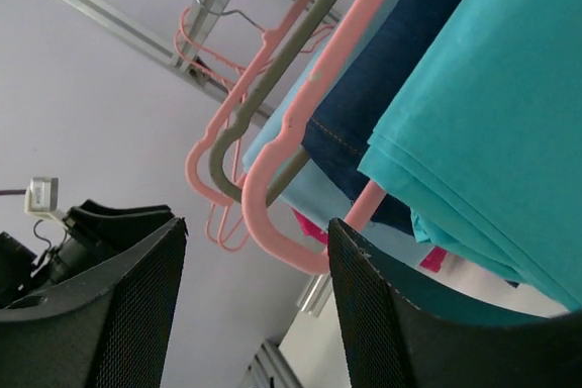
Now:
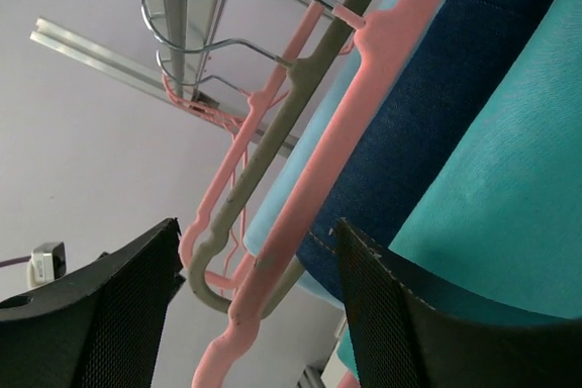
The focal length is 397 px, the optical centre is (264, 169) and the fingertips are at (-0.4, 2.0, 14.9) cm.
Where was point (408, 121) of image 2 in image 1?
[402, 31]
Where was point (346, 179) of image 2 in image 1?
[350, 77]
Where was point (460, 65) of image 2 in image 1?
out of view
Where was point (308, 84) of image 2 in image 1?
out of view
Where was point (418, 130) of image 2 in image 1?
[409, 37]
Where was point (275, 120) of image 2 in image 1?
[295, 33]
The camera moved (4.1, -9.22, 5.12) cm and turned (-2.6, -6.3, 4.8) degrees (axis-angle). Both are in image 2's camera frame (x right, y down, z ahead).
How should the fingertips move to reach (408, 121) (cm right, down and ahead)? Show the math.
Same point in image 1: (402, 31)
Lens distortion: small
Without the rotation = (402, 31) rotated by (2.6, 6.3, -4.8) degrees = (442, -10)
Shift in y = -10 - 121 = -131 px
Pixels from centre = -10 - 169 = -179 px
Depth = (focal length * move down - pixels from centre * move ahead) / shift = (397 * (-9.22) - (-179) * 5.12) / (-131) = (-3660.34 - (-916.48)) / (-131) = -2743.86 / (-131) = 20.9 cm
Right of the camera = (x - centre x) * depth / focal length = (408 - 264) * 20.9 / 397 = 7.6 cm
Down from the camera = (y - centre y) * depth / focal length = (121 - 169) * 20.9 / 397 = -2.5 cm
From the fingertips = (right, down, depth) - fingertips = (7.6, -2.5, 20.9) - (-0.4, 2.0, 14.9) = (8.0, -4.5, 6.0) cm
Would closing now pinch that exact spot? no
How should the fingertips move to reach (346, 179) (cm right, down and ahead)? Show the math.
Same point in image 1: (350, 77)
Lens distortion: small
Without the rotation = (350, 77) rotated by (2.6, 6.3, -4.8) degrees = (389, 46)
Shift in y = 46 - 179 = -133 px
Pixels from centre = 46 - 169 = -123 px
Depth = (focal length * move down - pixels from centre * move ahead) / shift = (397 * (-9.22) - (-123) * 5.12) / (-133) = (-3660.34 - (-629.76)) / (-133) = -3030.58 / (-133) = 22.8 cm
Right of the camera = (x - centre x) * depth / focal length = (346 - 264) * 22.8 / 397 = 4.7 cm
Down from the camera = (y - centre y) * depth / focal length = (179 - 169) * 22.8 / 397 = 0.6 cm
From the fingertips = (right, down, depth) - fingertips = (4.7, 0.6, 22.8) - (-0.4, 2.0, 14.9) = (5.1, -1.4, 7.9) cm
Would closing now pinch that exact spot? no
